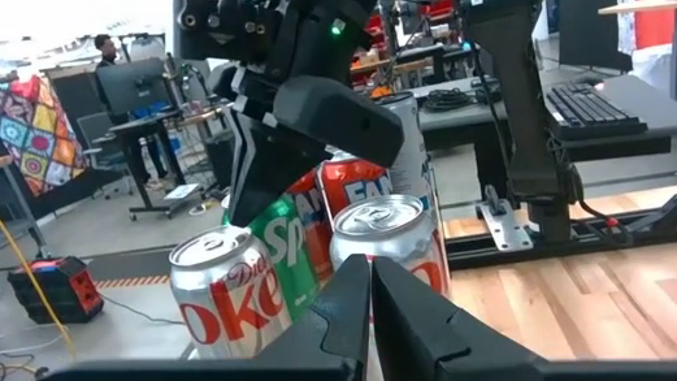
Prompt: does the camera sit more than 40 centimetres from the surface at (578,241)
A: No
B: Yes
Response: B

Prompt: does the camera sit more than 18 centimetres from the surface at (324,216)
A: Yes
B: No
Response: A

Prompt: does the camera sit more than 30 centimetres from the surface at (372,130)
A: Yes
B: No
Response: B

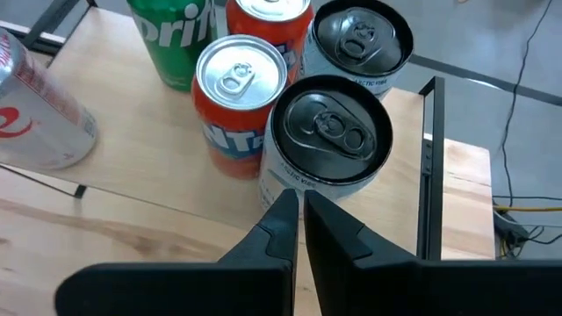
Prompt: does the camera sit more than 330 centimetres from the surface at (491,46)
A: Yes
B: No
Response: B

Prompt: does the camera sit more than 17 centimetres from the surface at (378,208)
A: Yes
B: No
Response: A

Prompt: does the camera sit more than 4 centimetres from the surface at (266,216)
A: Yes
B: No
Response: A

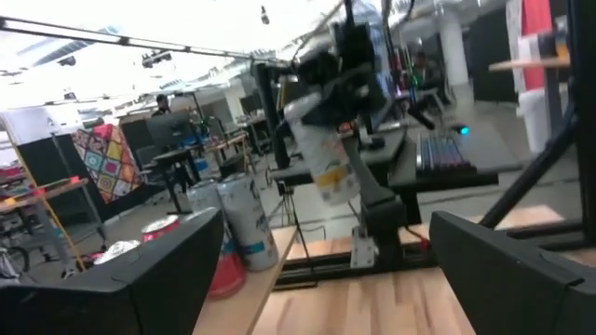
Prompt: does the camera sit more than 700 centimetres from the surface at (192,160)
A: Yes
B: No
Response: B

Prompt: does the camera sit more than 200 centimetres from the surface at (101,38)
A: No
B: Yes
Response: B

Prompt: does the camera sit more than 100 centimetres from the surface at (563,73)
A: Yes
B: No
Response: A

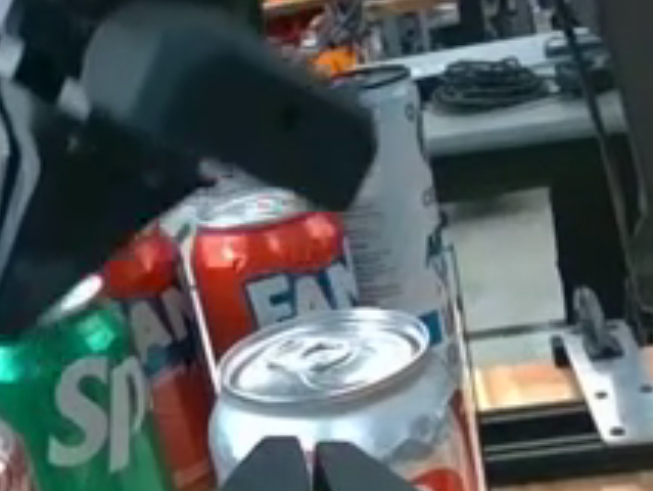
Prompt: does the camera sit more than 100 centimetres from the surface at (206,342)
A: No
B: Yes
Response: A

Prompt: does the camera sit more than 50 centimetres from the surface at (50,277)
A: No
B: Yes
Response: A

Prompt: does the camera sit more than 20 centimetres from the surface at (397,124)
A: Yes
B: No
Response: A

